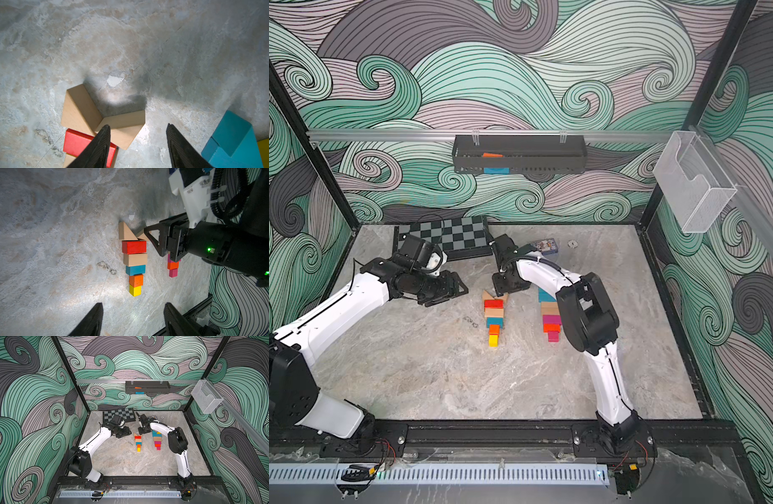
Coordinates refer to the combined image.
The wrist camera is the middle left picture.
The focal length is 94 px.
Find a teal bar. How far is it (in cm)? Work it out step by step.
Location: (135, 269)
Opposite edges: (125, 271), (145, 270)
Apparent size = √((145 − 125)² + (271 − 270)²) = 20 px
Actual size ≈ 5.5 cm
Distance from the camera = focal length × actual size / apparent size = 94 × 5.5 / 20 = 25.9 cm
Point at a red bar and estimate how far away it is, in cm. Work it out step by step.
Location: (134, 247)
Opposite edges: (122, 247), (146, 247)
Apparent size = 146 − 122 = 24 px
Actual size ≈ 6.5 cm
Distance from the camera = focal length × actual size / apparent size = 94 × 6.5 / 24 = 25.5 cm
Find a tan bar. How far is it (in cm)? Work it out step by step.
Location: (135, 259)
Opposite edges: (123, 259), (147, 259)
Apparent size = 147 − 123 = 24 px
Actual size ≈ 6.6 cm
Distance from the camera = focal length × actual size / apparent size = 94 × 6.6 / 24 = 25.8 cm
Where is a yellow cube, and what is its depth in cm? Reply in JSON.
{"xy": [135, 290], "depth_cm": 25.9}
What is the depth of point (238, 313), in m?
0.532
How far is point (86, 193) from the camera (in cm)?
19.5
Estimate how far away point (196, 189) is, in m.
0.141
